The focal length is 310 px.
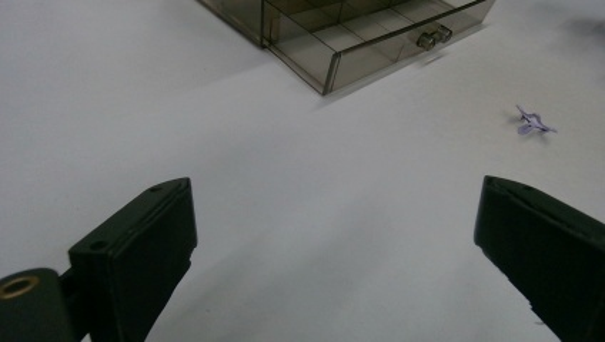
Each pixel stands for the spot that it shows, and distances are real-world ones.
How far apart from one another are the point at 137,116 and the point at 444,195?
17.2 centimetres

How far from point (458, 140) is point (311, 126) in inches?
3.63

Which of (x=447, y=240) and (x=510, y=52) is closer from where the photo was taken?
(x=447, y=240)

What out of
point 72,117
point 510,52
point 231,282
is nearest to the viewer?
point 231,282

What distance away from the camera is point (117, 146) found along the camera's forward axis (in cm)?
15.7

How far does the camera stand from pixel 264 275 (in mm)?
124

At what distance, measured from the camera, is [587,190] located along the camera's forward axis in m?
0.18

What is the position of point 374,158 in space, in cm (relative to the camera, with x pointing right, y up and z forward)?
(4.0, 0.7, 17.3)

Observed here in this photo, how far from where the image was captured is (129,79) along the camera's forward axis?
191mm

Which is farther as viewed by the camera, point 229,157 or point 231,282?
point 229,157

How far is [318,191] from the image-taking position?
15.4 centimetres

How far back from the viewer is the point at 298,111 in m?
0.19

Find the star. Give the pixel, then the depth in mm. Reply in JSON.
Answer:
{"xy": [534, 123], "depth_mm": 211}

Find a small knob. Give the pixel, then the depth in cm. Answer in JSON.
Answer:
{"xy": [437, 34], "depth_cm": 24.4}

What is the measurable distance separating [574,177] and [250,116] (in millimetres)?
196

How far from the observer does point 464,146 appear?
0.620 feet

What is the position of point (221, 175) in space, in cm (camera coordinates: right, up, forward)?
(-4.0, -0.2, 15.3)

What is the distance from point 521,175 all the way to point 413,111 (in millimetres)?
73

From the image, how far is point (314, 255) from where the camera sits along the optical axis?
132mm
